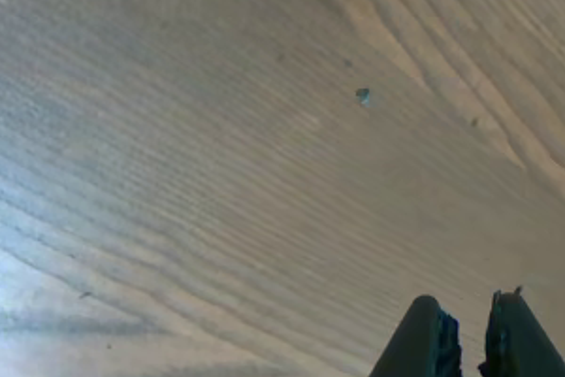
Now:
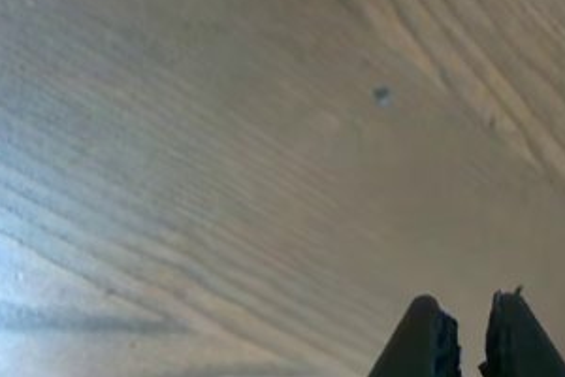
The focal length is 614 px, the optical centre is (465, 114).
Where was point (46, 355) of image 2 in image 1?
[19, 357]
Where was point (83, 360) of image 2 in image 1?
[59, 363]
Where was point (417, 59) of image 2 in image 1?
[398, 58]
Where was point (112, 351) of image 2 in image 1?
[88, 353]
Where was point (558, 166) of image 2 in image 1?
[541, 166]
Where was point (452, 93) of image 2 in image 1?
[435, 92]
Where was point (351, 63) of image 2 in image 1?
[332, 62]
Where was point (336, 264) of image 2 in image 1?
[317, 264]
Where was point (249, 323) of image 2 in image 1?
[229, 324]
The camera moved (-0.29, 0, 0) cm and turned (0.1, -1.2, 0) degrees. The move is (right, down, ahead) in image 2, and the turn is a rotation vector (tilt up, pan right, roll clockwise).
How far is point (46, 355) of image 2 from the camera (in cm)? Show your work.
Match in image 1: (19, 357)
Lens distortion: too large to triangulate
Depth by eye ~ 26.8 cm
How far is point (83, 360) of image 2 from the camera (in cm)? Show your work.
Match in image 1: (59, 363)
Lens distortion: too large to triangulate
Depth by eye ~ 27.7 cm
